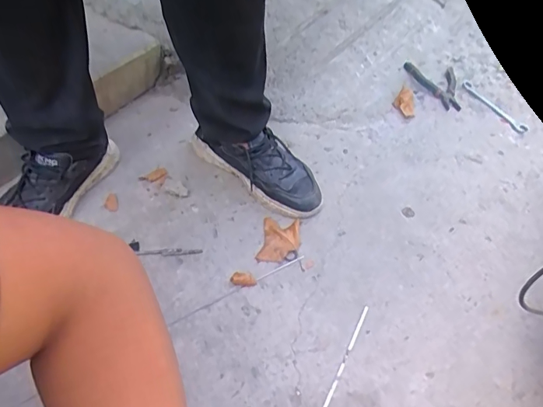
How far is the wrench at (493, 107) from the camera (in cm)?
105.5
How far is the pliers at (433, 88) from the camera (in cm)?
108.1
